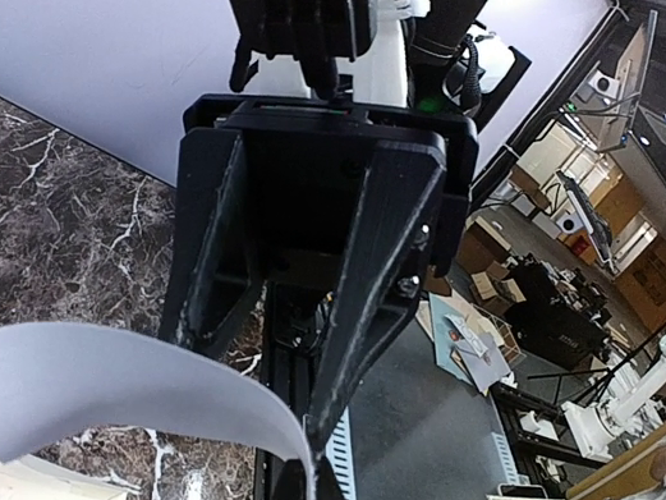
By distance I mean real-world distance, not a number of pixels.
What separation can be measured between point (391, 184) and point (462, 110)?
16.0cm

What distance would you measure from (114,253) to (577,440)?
0.984 m

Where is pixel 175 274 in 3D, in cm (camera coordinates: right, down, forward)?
(-4.0, 0.6, 10.7)

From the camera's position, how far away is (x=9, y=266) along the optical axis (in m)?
0.378

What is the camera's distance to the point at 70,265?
43.8 cm

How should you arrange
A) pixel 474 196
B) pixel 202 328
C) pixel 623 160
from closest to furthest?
1. pixel 202 328
2. pixel 474 196
3. pixel 623 160

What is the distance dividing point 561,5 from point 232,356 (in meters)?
0.752

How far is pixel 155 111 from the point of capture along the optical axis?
66.9cm

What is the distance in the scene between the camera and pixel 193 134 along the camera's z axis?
128 mm

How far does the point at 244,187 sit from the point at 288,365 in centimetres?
44.3

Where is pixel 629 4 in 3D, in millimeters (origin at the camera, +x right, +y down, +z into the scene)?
(517, -410, 552)

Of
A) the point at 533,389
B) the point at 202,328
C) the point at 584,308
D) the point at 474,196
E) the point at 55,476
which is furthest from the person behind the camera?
the point at 584,308

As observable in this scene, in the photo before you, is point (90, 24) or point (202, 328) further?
point (90, 24)

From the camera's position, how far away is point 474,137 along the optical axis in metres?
0.136

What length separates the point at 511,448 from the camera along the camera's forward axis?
0.706 metres

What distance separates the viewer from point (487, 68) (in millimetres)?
369

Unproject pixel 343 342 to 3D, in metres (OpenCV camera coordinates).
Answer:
(0.002, 0.021, 0.097)

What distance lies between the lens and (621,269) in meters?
5.099

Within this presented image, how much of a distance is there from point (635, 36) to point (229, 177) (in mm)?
786

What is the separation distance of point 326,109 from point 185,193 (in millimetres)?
57

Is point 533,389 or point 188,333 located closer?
point 188,333

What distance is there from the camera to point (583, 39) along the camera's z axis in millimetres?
634

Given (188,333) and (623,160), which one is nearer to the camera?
(188,333)
